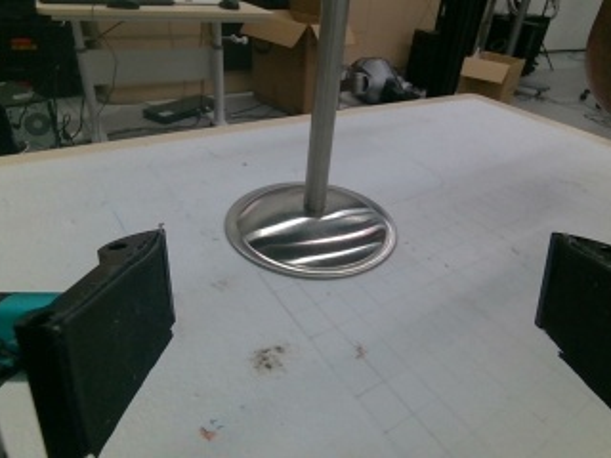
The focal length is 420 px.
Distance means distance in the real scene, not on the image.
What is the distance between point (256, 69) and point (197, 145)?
7.560 feet

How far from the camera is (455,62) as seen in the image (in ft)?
5.42

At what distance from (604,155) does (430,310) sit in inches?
18.61

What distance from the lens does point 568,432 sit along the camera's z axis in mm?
220

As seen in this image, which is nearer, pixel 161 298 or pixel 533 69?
pixel 161 298

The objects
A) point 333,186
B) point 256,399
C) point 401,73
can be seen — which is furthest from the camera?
point 401,73

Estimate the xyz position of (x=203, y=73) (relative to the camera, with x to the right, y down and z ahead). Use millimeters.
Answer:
(-508, -776, 2070)

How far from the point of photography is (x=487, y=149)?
55.6cm

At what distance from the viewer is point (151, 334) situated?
0.266ft

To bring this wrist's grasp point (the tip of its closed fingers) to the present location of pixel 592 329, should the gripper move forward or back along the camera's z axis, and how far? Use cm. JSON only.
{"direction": "back", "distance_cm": 3.6}

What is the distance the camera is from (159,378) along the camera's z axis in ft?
0.76

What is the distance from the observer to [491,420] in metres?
0.22

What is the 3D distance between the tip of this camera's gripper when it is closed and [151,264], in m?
0.05

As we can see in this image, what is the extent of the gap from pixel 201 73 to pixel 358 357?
6.820 ft

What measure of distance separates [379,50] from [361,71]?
2.140 feet

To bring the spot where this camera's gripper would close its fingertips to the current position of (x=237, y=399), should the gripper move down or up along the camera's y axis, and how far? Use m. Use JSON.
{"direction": "down", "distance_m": 0.085}

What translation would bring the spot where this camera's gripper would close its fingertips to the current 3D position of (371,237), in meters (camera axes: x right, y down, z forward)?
(0.045, 0.000, 0.240)

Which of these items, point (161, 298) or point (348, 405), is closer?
point (161, 298)

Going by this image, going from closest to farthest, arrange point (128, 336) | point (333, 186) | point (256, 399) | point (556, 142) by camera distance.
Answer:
point (128, 336)
point (256, 399)
point (333, 186)
point (556, 142)

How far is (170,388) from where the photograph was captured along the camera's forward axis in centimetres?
22.7

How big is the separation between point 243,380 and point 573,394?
19.4 centimetres

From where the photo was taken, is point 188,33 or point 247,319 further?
point 188,33

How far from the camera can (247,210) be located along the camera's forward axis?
375mm

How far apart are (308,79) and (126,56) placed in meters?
0.97

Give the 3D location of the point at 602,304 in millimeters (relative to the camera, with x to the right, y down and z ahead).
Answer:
(55, 14, 75)

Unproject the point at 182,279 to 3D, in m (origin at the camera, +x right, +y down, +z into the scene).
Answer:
(-0.089, 0.036, 0.301)

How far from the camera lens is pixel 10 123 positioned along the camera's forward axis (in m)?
1.43
